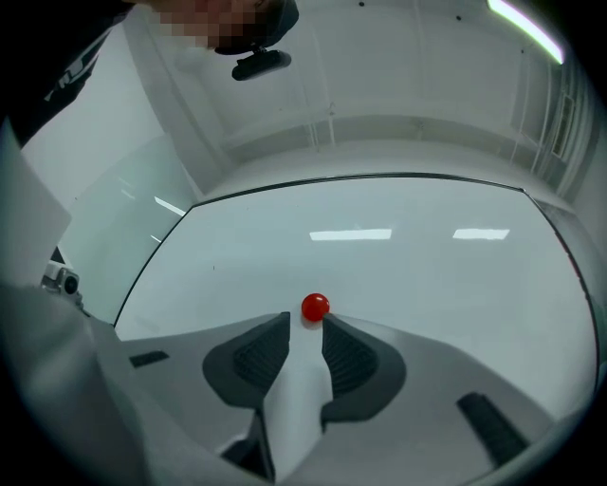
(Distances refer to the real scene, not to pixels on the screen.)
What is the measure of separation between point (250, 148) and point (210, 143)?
2.037 ft

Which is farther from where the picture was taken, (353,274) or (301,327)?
(353,274)

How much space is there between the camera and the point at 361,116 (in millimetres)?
1263

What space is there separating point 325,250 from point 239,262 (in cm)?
14.3

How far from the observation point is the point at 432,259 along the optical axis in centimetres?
14.2

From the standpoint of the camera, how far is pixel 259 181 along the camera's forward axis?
51.36 inches

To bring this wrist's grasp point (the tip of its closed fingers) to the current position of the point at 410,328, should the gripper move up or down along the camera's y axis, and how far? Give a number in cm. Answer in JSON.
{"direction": "down", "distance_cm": 3.0}

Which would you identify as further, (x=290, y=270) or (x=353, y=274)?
(x=290, y=270)

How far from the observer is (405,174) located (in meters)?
0.270

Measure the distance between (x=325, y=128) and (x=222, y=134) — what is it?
5.177 ft

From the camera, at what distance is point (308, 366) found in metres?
0.111

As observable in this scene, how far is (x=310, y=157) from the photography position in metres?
1.449

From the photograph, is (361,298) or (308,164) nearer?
(361,298)

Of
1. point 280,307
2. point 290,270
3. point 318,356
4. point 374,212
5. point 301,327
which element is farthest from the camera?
point 374,212

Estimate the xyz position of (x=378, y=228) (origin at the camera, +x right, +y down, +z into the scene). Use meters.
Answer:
(0.107, -0.022, 0.196)

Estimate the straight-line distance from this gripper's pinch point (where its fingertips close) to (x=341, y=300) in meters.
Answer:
0.062

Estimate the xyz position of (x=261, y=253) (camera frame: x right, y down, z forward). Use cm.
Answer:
(-7.1, 1.7, 22.4)

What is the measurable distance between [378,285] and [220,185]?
6.810 ft

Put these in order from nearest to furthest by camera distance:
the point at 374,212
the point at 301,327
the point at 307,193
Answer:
the point at 301,327
the point at 374,212
the point at 307,193

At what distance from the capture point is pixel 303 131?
1613mm

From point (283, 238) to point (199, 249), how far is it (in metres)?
0.218

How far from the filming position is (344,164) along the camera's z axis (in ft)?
3.738

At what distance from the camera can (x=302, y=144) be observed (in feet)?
5.847

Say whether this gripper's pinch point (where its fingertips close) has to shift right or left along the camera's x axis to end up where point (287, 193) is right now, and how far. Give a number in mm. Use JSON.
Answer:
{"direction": "left", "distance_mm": 36}

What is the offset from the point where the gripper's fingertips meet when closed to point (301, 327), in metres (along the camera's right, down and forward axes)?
(0.002, 0.036, 0.033)

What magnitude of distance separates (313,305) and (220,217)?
0.350m

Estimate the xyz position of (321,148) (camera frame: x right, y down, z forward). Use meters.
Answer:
(0.193, -1.189, 1.603)
